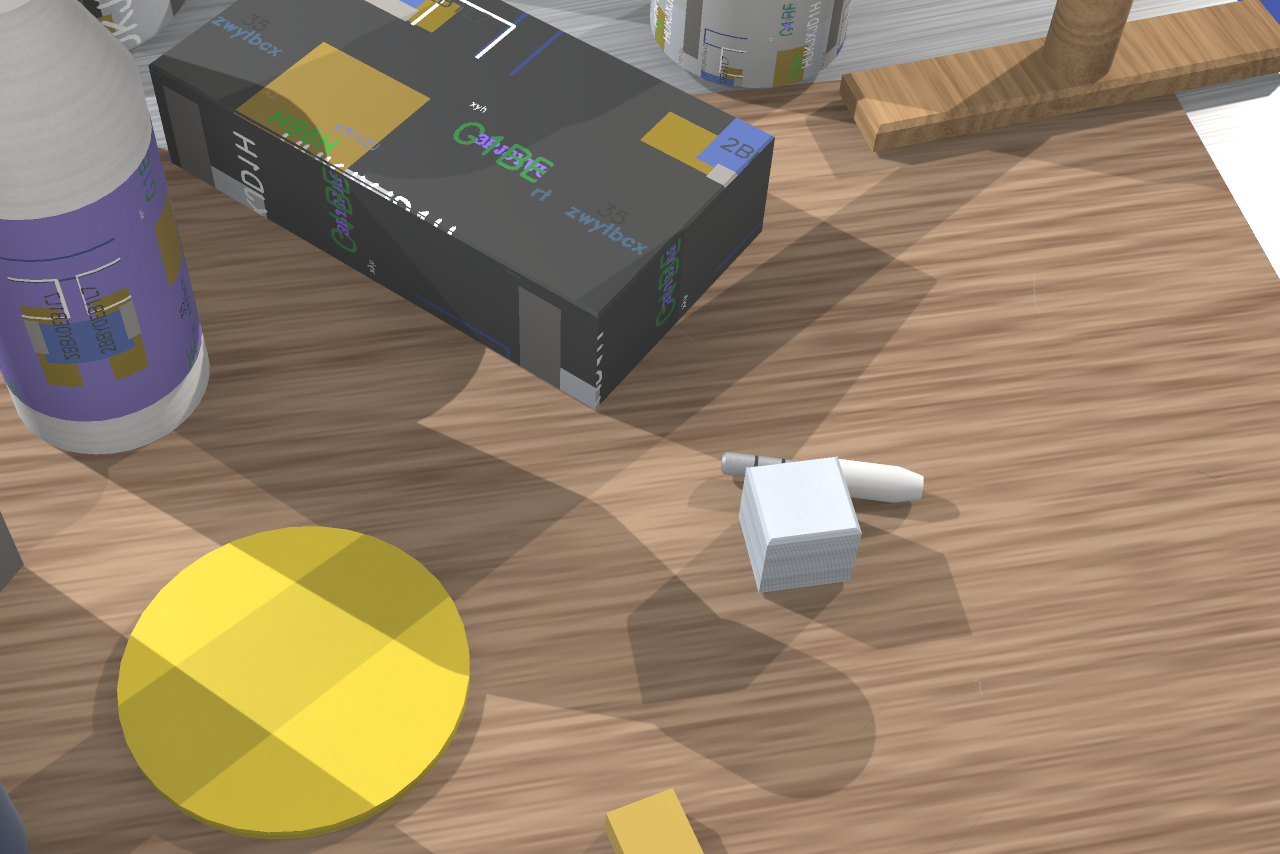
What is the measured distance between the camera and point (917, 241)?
1.781 feet

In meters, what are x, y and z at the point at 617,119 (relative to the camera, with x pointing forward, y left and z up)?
(0.510, 0.007, 0.092)

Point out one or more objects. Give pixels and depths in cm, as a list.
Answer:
- box (474, 168): 49.5 cm

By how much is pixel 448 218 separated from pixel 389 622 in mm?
116

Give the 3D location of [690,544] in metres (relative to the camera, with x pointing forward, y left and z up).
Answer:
(0.469, -0.014, -0.032)

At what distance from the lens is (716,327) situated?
517 millimetres

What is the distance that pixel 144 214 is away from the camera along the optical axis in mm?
428

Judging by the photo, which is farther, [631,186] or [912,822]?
[631,186]

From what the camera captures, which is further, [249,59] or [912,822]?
[249,59]

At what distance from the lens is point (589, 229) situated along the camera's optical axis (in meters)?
0.482

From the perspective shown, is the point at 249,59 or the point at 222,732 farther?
the point at 249,59

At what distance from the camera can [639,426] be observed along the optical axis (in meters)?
0.493

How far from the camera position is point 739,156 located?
503 millimetres

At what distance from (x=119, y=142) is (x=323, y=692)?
0.472 feet

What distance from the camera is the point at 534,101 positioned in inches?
20.22

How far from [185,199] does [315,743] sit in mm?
201

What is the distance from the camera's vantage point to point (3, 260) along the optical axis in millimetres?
417

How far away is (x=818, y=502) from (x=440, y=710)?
111mm
